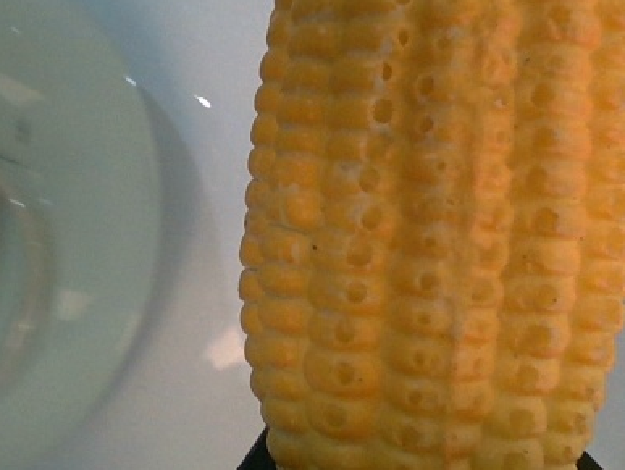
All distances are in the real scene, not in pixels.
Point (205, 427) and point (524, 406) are 10.6 inches apart.
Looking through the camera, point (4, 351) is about 7.7 inches away.
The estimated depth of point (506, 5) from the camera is 2.4 inches.
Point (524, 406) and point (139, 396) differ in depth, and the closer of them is point (524, 406).
